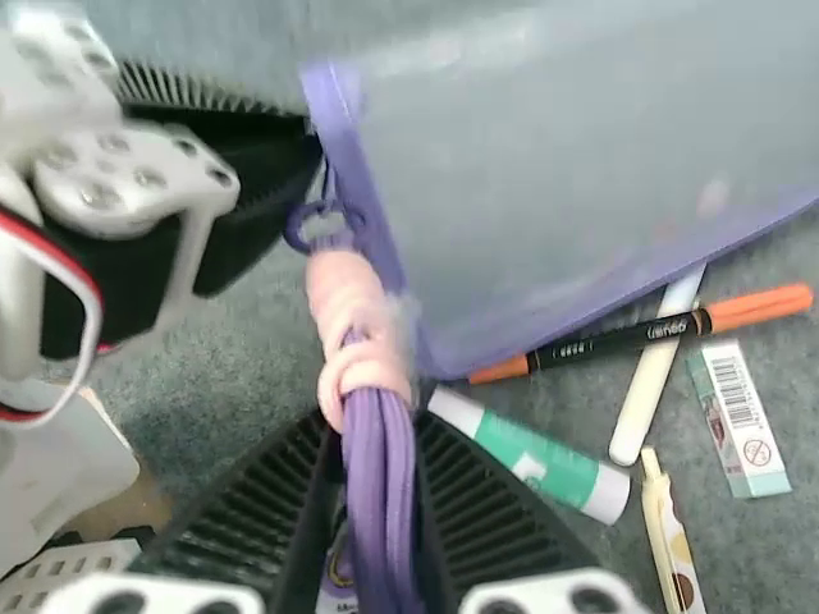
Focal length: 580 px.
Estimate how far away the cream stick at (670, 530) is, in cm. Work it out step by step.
True span ≈ 1.3 cm
Opposite edges: (649, 537), (684, 527)
Span in the image = √((684 − 649)² + (537 − 527)²) = 36 px
Distance from the camera = focal length × true span ÷ span in the image = 580 × 1.3 ÷ 36 = 20.9 cm
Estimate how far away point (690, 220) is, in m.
0.269
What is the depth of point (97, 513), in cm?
22.5
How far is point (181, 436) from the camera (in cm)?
24.2
